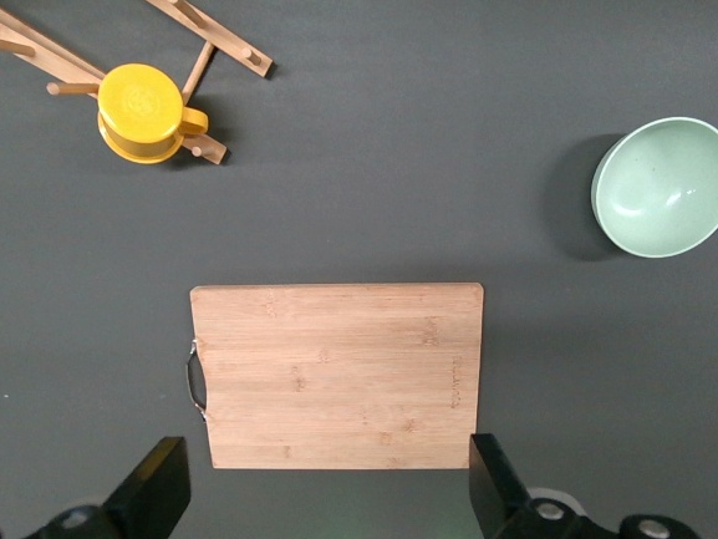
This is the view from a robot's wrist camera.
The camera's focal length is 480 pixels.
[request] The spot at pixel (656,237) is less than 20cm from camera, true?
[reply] nope
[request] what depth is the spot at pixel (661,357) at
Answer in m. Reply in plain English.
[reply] In this image, the depth of the spot at pixel (661,357) is roughly 0.564m.
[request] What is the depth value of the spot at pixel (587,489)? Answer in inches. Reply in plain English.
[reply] The distance from the camera to the spot at pixel (587,489) is 24.1in.
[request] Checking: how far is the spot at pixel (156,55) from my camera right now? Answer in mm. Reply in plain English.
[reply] The spot at pixel (156,55) sits 497mm from the camera.
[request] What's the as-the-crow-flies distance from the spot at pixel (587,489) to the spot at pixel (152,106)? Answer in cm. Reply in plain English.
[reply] A straight line from the spot at pixel (587,489) to the spot at pixel (152,106) would be 66.6cm long.
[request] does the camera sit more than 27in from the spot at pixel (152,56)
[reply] nope
